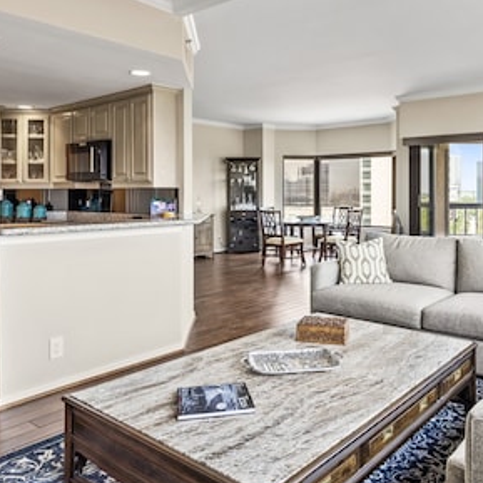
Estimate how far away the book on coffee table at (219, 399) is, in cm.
178.4
